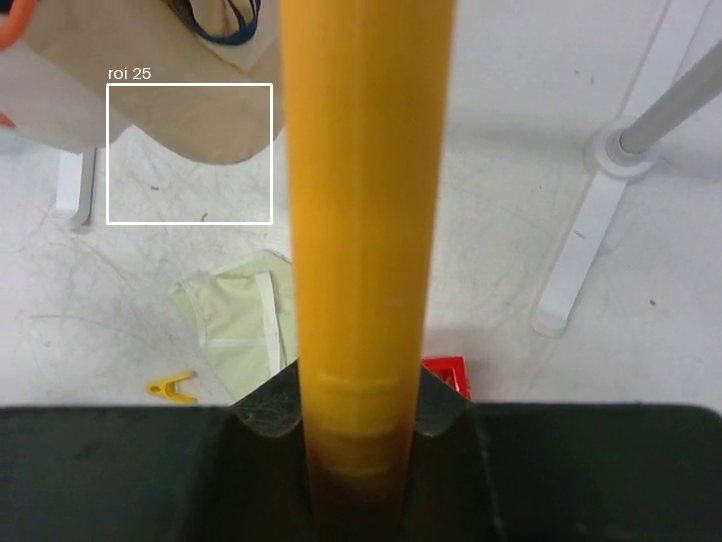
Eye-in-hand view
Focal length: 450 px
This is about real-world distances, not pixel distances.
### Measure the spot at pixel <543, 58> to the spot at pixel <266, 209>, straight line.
About 324 millimetres

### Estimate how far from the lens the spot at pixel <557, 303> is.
About 414 millimetres

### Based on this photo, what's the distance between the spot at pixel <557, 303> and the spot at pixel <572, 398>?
About 96 millimetres

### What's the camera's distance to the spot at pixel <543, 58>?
About 442 millimetres

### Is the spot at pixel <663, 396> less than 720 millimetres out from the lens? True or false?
True

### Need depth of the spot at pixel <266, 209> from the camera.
About 486 millimetres

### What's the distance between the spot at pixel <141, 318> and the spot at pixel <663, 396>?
About 550 millimetres

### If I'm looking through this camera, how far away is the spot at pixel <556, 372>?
About 430 millimetres

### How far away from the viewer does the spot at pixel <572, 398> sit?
About 427 millimetres

